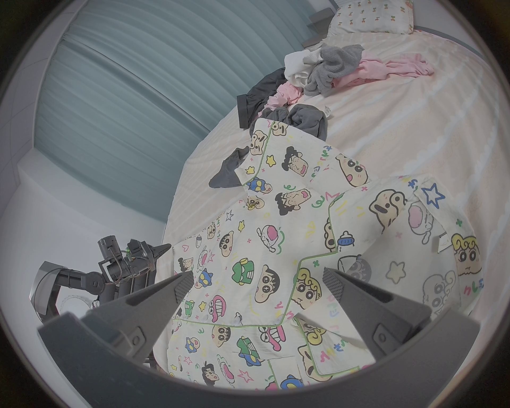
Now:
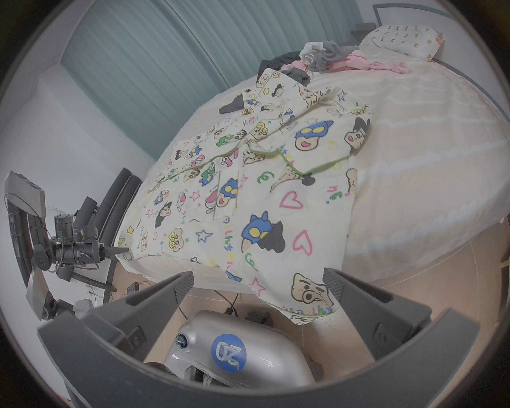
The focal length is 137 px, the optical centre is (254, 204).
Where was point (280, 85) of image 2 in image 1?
[292, 149]
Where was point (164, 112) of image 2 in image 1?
[153, 174]
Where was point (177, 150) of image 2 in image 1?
[179, 258]
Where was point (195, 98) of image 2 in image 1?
[179, 152]
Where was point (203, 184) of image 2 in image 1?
[248, 363]
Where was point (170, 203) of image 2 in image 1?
[210, 364]
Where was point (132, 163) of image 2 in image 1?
[138, 232]
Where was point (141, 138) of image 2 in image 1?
[139, 205]
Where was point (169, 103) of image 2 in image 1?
[154, 165]
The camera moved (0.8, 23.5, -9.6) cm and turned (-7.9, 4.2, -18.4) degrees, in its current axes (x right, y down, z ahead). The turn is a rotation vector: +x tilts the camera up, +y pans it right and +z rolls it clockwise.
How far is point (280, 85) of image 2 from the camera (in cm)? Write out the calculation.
In image 1: (292, 149)
Lens distortion: too large to triangulate
Depth ≈ 31.1 cm
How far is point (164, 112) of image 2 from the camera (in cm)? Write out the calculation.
In image 1: (153, 174)
Lens distortion: too large to triangulate
Depth ≈ 136.4 cm
